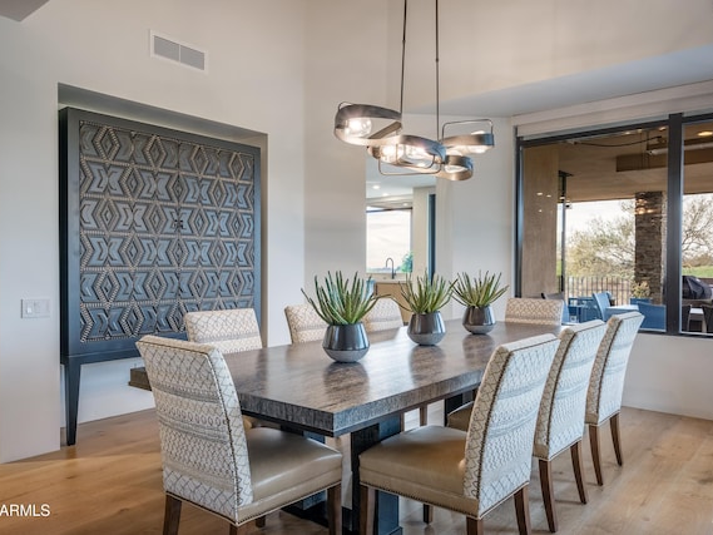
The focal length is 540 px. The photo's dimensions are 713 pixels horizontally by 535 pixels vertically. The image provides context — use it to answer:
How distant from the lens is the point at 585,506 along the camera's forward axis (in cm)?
280

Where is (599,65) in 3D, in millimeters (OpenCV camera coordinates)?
(1859, -1542, 4126)

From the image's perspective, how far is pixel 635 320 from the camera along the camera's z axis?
124 inches

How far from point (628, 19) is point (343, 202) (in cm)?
292

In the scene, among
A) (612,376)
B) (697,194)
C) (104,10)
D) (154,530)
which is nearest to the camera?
(154,530)

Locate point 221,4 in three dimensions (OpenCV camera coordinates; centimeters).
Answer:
(-116, -226, 467)

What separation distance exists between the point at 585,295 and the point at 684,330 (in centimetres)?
95

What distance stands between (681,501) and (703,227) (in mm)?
2694

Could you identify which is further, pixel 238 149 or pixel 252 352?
pixel 238 149

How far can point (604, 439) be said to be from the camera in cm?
392

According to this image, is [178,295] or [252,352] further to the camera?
[178,295]

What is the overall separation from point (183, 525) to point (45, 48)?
3.11m

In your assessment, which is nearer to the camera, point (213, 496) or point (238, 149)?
point (213, 496)

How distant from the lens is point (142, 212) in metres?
3.99

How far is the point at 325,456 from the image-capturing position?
215cm

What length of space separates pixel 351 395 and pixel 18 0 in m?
3.01

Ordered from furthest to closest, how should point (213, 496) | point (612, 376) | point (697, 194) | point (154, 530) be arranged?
point (697, 194) → point (612, 376) → point (154, 530) → point (213, 496)

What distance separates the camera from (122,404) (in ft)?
14.6

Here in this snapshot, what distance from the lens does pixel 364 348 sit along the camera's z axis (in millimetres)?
2560

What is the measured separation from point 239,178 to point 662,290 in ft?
12.6

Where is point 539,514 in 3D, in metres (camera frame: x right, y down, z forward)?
(0.92, 1.24, 2.71)

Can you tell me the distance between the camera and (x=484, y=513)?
1923mm

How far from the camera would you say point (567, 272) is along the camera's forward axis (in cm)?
548
